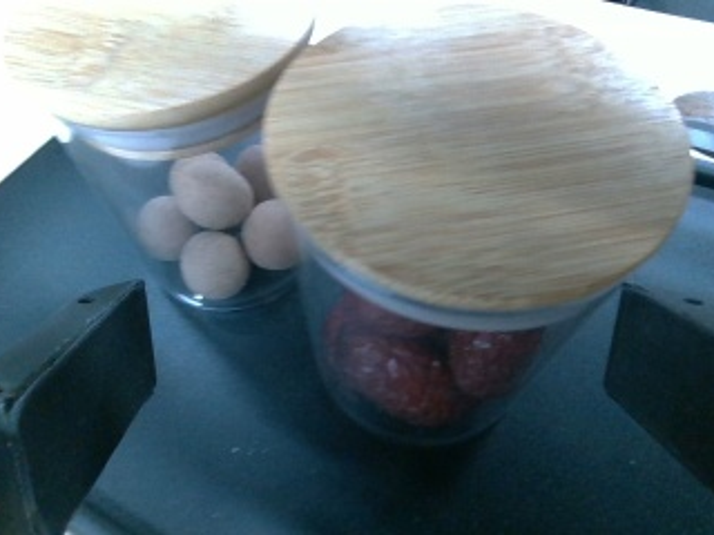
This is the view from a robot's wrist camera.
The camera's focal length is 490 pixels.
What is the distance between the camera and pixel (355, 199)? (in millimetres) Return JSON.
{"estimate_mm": 71}
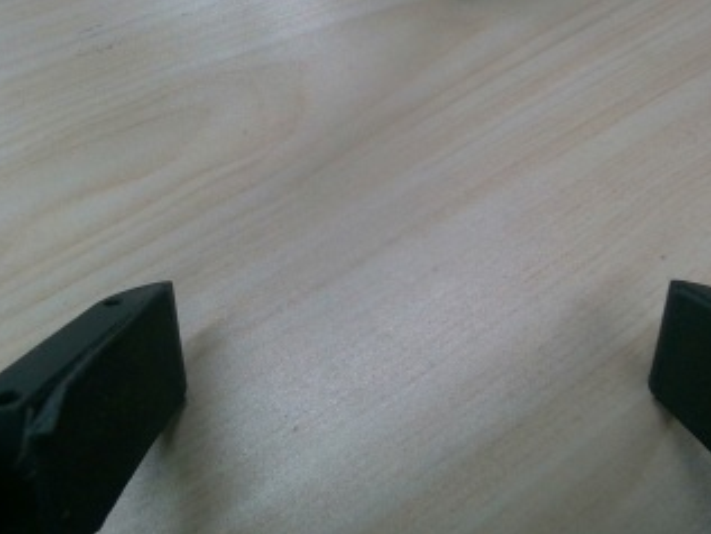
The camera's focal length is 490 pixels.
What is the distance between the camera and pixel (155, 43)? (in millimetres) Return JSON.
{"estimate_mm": 142}
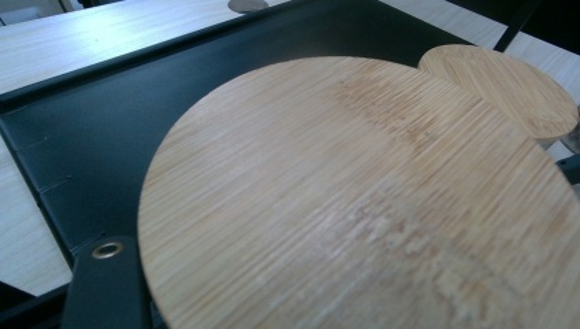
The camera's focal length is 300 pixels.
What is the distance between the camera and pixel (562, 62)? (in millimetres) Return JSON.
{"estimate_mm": 332}
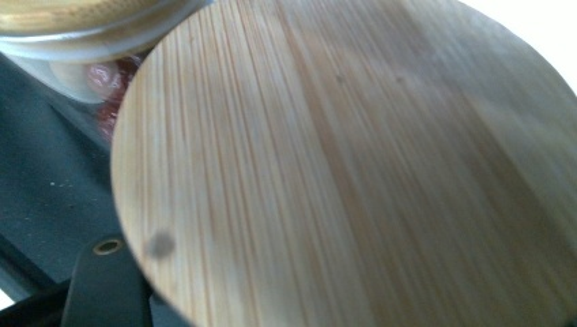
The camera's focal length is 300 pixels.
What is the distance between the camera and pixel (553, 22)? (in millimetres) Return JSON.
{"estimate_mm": 202}
